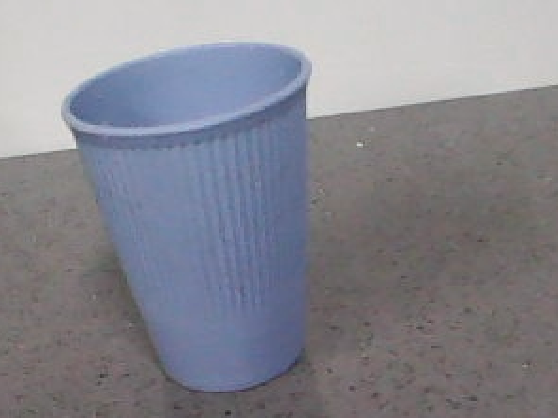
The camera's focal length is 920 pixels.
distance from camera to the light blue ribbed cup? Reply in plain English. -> Roughly 10.5 inches.
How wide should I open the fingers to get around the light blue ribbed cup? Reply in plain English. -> I'd estimate 2.7 inches.
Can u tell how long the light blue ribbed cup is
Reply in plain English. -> It measures roughly 4.7 inches.
